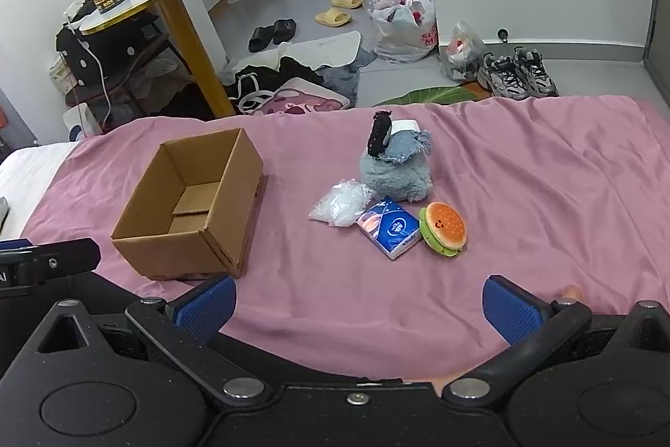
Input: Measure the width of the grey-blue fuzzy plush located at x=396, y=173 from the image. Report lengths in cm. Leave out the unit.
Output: 8.3
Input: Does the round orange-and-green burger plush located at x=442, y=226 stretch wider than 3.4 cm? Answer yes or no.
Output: yes
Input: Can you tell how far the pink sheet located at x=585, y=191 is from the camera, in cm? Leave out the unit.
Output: 39.9
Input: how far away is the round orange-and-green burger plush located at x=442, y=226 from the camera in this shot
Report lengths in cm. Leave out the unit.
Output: 39.8
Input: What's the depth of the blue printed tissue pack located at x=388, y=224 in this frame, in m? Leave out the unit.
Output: 0.436
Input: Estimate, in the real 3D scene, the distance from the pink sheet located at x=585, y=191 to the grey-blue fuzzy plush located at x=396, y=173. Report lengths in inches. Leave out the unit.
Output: 9.1
